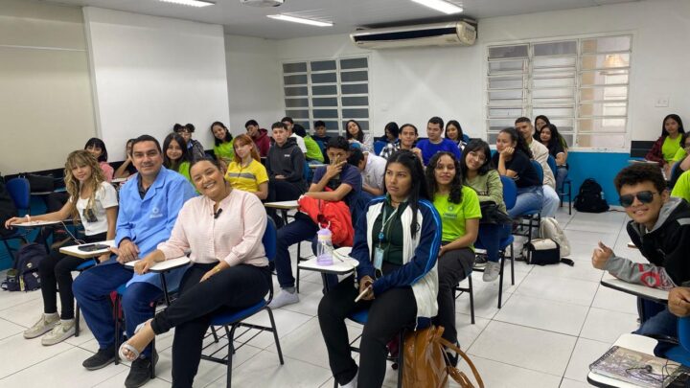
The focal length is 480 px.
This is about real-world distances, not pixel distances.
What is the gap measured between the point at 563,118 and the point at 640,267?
237 inches

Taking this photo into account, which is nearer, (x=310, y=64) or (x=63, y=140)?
(x=63, y=140)

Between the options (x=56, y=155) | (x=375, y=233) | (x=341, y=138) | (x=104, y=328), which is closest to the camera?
(x=375, y=233)

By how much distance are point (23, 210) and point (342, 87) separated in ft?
19.0

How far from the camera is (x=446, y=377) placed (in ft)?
7.88

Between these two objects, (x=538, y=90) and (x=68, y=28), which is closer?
(x=68, y=28)

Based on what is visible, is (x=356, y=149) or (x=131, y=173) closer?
(x=356, y=149)

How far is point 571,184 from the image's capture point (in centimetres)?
742

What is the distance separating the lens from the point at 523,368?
280 centimetres

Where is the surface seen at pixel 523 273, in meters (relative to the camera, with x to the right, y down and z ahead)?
(1.65, 0.74, 4.39)

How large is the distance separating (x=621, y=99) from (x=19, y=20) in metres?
7.91

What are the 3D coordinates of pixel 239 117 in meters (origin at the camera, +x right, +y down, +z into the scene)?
(-2.01, -1.46, 9.04)

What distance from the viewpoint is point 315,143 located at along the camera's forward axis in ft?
25.5

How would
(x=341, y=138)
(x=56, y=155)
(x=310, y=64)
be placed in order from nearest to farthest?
(x=341, y=138) < (x=56, y=155) < (x=310, y=64)

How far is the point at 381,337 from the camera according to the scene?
2219 millimetres

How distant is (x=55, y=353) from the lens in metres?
3.26

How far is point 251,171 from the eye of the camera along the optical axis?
14.5 ft

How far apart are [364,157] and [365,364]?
7.35ft

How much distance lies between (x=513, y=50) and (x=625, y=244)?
12.3 ft

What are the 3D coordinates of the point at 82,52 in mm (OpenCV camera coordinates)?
(-3314, -1794, 6008)

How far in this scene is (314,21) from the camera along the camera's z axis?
24.6 feet

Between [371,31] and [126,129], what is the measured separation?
13.8 feet

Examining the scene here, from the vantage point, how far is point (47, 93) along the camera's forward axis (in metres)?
5.71
